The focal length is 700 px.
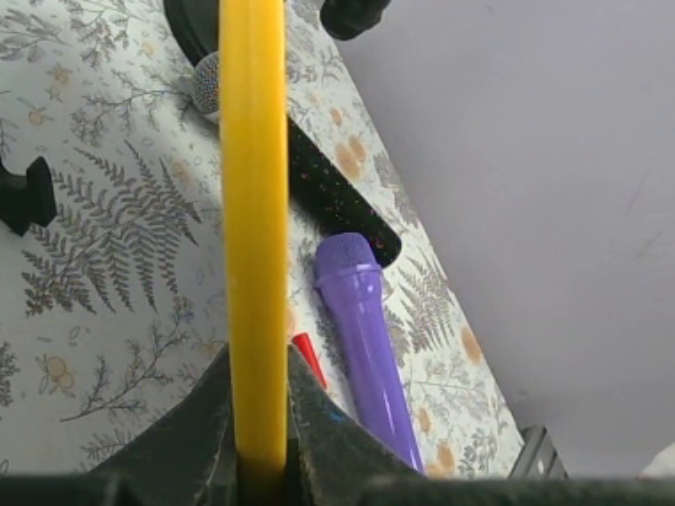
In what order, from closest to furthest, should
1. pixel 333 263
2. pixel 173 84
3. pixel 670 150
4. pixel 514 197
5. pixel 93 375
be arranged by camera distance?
pixel 93 375, pixel 173 84, pixel 333 263, pixel 670 150, pixel 514 197

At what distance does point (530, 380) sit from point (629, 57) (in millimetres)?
353

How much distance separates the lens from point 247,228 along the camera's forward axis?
69mm

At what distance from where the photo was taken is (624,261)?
738mm

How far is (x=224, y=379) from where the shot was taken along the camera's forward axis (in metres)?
0.119

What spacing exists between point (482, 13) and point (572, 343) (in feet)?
1.197

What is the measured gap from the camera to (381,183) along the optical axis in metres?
0.725

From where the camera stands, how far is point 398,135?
81.3 cm

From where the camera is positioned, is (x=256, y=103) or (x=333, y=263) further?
(x=333, y=263)

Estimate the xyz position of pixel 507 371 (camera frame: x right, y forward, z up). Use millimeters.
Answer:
(191, 810, -136)

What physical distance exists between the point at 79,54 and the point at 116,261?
13.8cm

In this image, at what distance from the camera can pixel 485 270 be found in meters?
0.797

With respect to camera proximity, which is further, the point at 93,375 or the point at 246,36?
the point at 93,375

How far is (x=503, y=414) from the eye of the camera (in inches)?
29.62

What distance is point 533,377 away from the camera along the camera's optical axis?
31.51 inches

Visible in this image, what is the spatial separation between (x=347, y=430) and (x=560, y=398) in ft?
2.464

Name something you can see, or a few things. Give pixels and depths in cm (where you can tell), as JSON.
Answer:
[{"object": "small red cap", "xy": [309, 355]}, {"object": "purple cylinder", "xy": [363, 354], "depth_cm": 50.4}]

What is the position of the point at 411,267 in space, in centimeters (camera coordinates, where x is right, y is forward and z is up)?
(7.2, 70.0, -1.4)
